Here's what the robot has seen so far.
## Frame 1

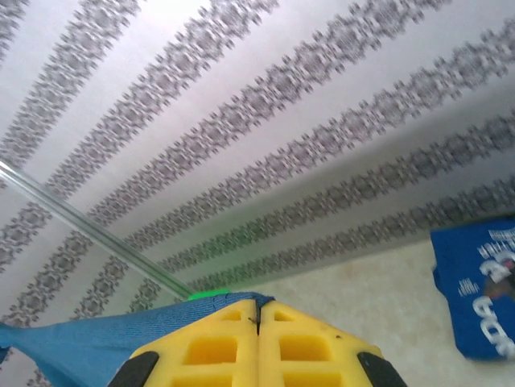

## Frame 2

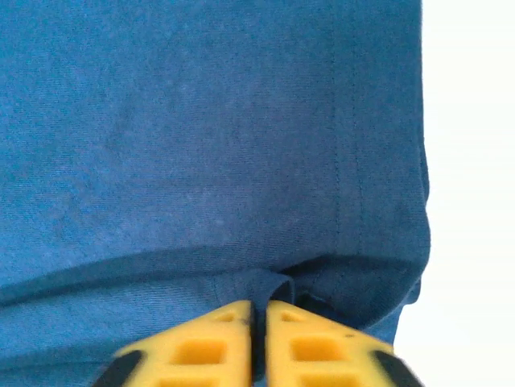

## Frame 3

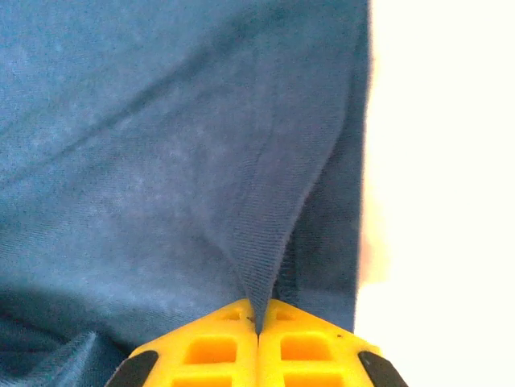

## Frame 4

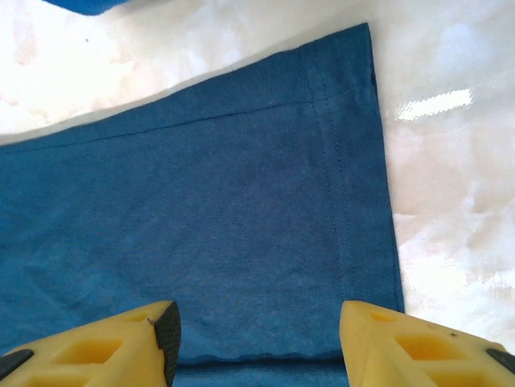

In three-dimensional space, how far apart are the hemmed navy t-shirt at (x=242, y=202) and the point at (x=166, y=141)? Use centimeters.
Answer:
about 4.9 cm
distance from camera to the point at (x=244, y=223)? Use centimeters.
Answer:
about 16.5 cm
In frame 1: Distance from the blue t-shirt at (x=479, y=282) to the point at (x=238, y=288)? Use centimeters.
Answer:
about 71.6 cm
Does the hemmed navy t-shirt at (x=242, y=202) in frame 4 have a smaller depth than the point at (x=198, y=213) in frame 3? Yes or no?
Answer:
no
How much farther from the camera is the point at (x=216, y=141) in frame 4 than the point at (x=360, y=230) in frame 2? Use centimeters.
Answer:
5.4 cm
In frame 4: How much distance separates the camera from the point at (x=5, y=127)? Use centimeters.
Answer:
about 19.1 cm
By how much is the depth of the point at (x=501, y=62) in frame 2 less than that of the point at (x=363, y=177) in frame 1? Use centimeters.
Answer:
53.6 cm
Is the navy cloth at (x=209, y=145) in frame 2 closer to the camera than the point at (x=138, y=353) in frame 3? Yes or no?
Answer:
no
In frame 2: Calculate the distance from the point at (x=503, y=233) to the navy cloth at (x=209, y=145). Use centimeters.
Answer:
about 9.9 cm
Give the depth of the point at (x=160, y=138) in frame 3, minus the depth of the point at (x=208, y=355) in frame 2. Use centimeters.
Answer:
3.3 cm
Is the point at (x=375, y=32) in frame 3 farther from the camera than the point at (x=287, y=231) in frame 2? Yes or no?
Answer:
no
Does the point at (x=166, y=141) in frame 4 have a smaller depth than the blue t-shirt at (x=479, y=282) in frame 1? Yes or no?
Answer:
yes
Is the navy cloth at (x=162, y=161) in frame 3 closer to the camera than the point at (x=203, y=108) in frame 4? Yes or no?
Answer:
yes
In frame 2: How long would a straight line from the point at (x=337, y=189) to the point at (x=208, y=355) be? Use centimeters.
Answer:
about 6.0 cm
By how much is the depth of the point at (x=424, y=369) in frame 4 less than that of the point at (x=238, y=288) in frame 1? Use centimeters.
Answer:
100.0 cm
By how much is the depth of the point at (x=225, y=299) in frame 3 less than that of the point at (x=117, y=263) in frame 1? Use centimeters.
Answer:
89.1 cm
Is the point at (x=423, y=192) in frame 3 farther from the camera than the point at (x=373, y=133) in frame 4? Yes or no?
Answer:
no
